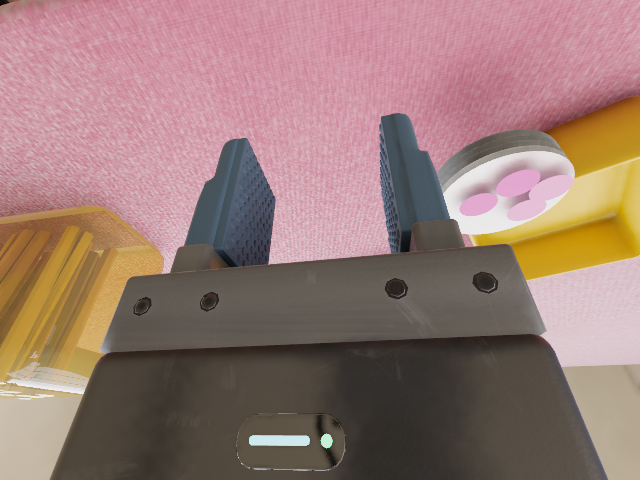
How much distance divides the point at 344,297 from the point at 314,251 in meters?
0.44

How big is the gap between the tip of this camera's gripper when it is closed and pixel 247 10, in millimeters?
172

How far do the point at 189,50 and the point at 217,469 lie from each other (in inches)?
11.20

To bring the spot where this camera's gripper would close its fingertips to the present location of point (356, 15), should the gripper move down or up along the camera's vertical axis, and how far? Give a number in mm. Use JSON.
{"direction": "up", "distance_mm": 135}

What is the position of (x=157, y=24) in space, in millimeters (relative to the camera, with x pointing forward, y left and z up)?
(224, 124, 164)

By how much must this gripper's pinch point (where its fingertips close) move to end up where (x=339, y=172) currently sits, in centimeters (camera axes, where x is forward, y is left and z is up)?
(22.3, -2.3, 4.7)

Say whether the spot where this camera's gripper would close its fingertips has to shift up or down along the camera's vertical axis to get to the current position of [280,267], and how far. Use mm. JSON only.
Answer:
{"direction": "down", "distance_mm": 40}

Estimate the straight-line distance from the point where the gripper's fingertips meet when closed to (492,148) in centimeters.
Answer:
15.6

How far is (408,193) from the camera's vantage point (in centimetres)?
8.4

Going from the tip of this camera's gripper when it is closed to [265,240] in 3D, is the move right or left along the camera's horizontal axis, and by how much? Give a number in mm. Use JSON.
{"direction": "left", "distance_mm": 23}

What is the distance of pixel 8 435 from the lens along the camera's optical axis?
1500 millimetres

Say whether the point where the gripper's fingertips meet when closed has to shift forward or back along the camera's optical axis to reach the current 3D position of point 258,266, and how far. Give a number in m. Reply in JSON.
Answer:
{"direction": "back", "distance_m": 0.054}

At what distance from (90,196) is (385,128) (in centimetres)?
42.8

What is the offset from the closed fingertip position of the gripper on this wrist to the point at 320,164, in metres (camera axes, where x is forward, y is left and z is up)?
(0.213, 0.000, 0.054)

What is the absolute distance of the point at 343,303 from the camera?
63mm

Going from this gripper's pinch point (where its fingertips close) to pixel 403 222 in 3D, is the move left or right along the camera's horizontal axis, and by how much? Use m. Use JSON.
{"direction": "right", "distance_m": 0.023}

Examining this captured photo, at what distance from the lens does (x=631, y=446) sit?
2156 mm

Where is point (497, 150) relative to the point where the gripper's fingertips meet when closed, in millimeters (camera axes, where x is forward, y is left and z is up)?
(89, -130, 33)

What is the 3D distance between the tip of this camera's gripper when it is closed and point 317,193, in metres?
0.26

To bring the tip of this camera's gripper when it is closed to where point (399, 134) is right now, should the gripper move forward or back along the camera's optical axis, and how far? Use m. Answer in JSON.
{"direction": "back", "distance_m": 0.028}
